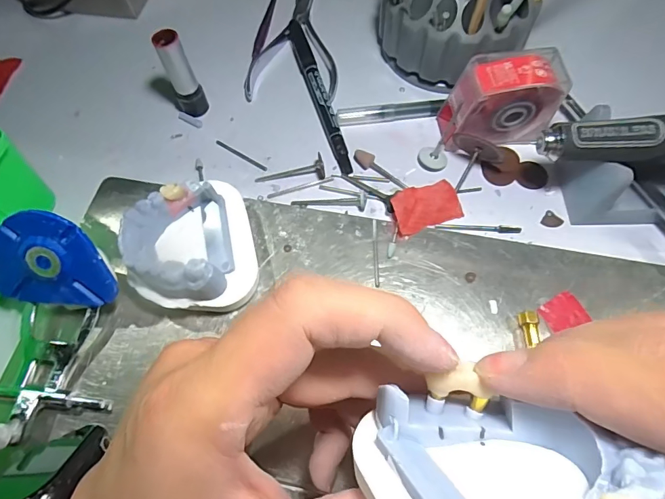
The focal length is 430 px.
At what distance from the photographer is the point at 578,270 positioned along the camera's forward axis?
24.4 cm

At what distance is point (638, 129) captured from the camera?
0.720 ft

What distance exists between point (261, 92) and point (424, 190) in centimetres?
14.4

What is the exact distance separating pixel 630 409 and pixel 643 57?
13.76 inches

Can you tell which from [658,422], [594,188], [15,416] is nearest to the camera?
[658,422]

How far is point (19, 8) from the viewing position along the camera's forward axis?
0.356 metres

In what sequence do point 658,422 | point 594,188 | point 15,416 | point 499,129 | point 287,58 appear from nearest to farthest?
point 658,422, point 15,416, point 594,188, point 499,129, point 287,58

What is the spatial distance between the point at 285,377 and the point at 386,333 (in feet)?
0.094

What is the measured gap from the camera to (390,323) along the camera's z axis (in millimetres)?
111

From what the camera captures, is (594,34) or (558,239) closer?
(558,239)

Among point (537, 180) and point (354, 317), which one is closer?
point (354, 317)

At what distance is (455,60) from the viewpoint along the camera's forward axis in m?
0.275

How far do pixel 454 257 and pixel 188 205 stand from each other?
16.0cm

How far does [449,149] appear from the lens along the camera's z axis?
28.3cm

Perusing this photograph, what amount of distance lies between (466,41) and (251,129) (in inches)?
5.92

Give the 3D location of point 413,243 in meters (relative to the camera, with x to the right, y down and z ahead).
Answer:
(0.048, -0.003, 0.254)

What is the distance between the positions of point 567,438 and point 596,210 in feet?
0.569

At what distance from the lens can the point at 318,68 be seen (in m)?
0.305

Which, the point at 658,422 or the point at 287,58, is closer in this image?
the point at 658,422

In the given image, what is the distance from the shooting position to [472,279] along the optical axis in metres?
0.245

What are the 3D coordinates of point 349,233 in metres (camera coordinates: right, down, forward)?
(0.010, -0.010, 0.260)

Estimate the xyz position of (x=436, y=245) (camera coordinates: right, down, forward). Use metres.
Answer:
(0.062, -0.002, 0.254)

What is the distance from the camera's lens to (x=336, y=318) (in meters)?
0.108
